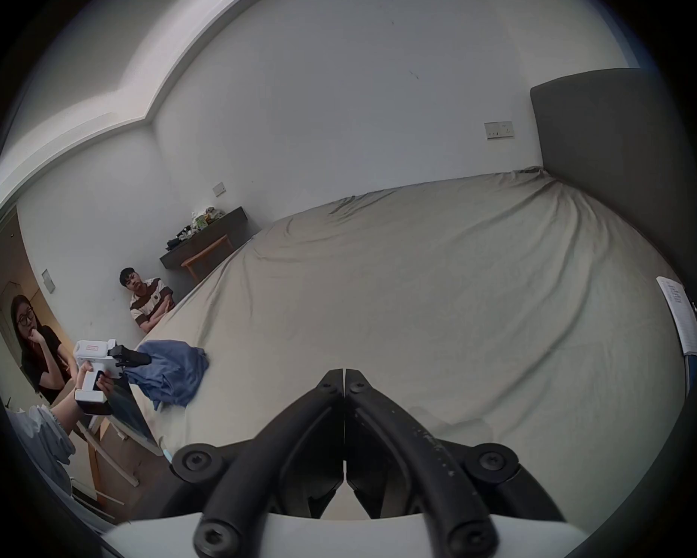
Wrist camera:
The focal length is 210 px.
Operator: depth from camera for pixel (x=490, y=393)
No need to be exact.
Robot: 20 cm.
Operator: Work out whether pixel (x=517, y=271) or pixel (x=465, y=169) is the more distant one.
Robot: Pixel (x=465, y=169).
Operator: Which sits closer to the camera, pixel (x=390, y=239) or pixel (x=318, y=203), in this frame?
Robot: Pixel (x=390, y=239).
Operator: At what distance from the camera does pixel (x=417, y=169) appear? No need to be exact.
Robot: 112 cm.
